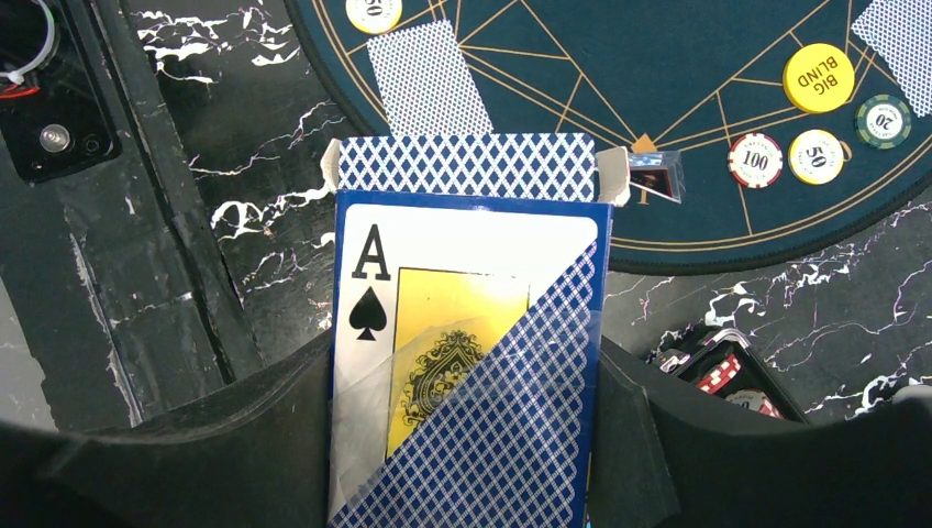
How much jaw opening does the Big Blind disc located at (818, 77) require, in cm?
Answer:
5.3
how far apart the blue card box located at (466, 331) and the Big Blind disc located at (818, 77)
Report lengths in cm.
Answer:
38.1
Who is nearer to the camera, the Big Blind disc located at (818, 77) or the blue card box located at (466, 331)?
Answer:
blue card box
